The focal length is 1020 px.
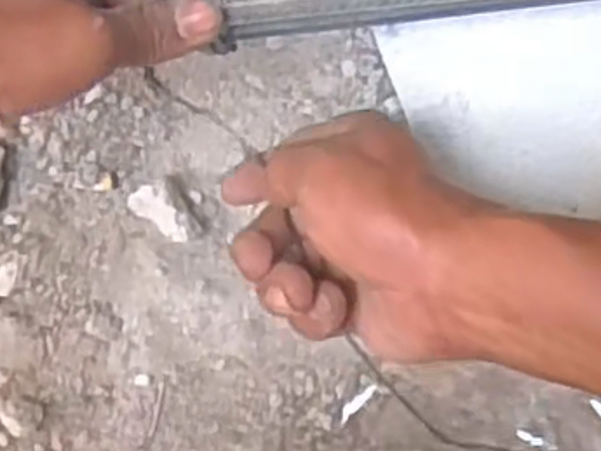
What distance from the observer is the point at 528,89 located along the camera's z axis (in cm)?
44.7

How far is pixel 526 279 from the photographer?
334 millimetres

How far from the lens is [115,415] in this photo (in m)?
0.553

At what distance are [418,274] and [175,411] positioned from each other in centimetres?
23.9

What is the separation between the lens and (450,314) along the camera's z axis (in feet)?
1.162

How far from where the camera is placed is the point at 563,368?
0.340 metres

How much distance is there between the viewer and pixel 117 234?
55.4cm

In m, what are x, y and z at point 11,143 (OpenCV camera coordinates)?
(-0.152, -0.044, 0.544)

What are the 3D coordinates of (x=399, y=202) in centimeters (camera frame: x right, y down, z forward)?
(3.4, -0.8, 35.3)

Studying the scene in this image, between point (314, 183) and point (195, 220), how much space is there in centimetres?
18.5

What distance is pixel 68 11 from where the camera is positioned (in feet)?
1.171

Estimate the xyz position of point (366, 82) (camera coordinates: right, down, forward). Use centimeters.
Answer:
(3.5, -7.6, 53.8)

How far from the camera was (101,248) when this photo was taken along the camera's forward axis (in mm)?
552

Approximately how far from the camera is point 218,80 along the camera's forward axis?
21.68 inches
